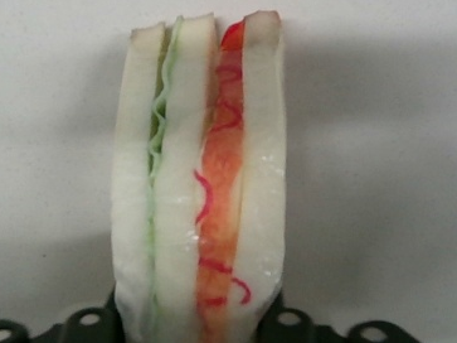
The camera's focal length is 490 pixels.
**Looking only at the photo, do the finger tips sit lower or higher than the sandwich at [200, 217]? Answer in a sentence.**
In the photo, the finger tips appear lower than the sandwich at [200, 217].

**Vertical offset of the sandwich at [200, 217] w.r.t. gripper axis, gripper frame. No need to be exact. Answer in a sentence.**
That's 4 cm up, gripper frame.

